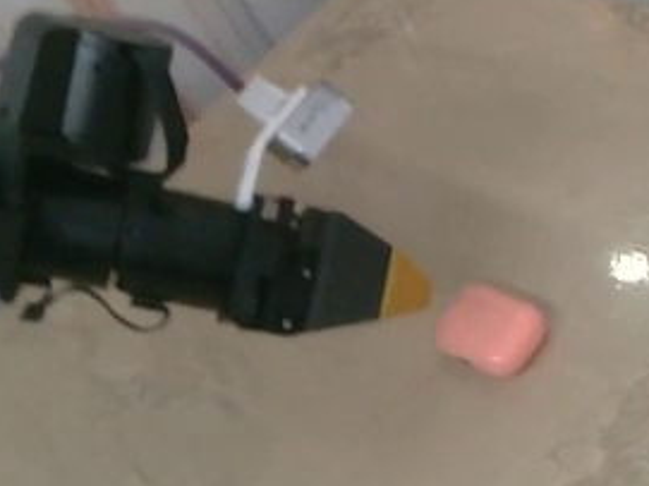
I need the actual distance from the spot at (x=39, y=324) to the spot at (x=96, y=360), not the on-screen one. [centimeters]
Close to 8 centimeters.
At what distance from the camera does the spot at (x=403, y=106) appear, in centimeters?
Roughly 71 centimeters from the viewpoint.
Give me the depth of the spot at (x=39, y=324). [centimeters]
I'd say 75 centimeters.
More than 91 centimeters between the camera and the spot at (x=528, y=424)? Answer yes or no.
No
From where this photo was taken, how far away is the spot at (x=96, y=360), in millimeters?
The spot at (x=96, y=360) sits about 686 millimeters away.
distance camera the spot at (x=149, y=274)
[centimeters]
Close to 45 centimeters.
